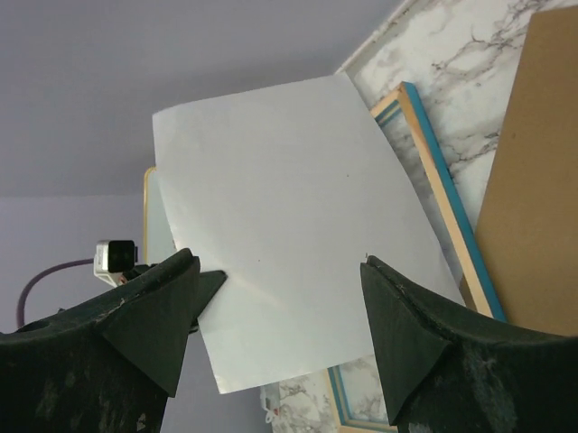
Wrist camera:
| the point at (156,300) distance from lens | 10 cm |
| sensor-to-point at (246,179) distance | 44 cm |
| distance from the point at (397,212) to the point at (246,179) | 19 cm |
